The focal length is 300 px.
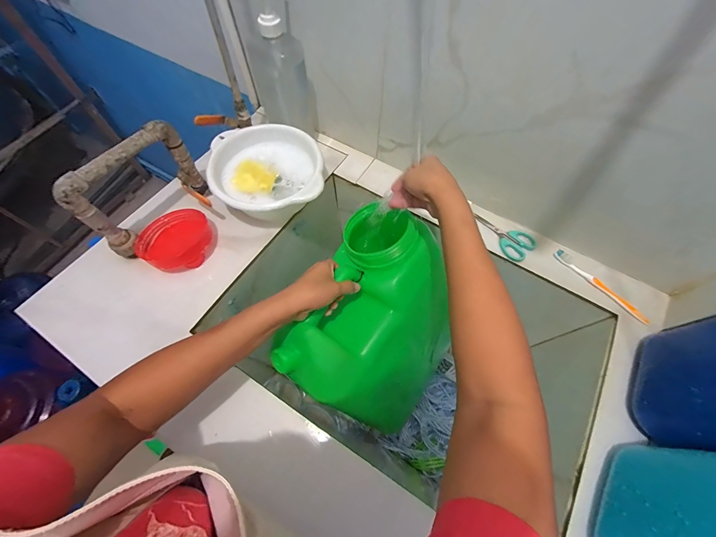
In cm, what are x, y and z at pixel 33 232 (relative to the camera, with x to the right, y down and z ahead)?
(-148.3, -16.5, 137.6)

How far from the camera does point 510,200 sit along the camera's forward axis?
58.7 cm

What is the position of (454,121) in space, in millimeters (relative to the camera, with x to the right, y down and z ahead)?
(157, -240, 491)

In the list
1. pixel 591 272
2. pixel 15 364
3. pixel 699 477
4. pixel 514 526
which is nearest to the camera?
pixel 514 526

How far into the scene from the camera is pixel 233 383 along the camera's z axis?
1.477ft

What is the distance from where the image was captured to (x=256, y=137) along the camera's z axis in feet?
1.912

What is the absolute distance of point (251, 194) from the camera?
1.820 ft

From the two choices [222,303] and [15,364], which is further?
[15,364]

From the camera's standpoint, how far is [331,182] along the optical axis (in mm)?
651

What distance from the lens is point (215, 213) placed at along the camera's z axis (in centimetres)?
57.7

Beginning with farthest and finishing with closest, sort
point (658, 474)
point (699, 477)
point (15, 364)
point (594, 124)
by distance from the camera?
point (15, 364)
point (594, 124)
point (658, 474)
point (699, 477)

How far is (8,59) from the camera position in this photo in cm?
129.3

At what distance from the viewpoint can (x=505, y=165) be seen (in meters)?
0.530

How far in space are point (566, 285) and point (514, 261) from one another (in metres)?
0.093

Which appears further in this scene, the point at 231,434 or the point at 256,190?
the point at 256,190

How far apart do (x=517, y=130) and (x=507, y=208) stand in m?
0.197

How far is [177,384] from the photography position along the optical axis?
32.5 centimetres

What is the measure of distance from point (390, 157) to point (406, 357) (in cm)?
39.9

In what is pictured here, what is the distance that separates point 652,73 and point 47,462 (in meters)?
0.653

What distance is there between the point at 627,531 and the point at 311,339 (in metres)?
0.403

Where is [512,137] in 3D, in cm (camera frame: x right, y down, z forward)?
(23.7, -20.1, 46.0)

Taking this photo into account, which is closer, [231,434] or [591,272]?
[231,434]

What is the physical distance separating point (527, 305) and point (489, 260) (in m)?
0.503
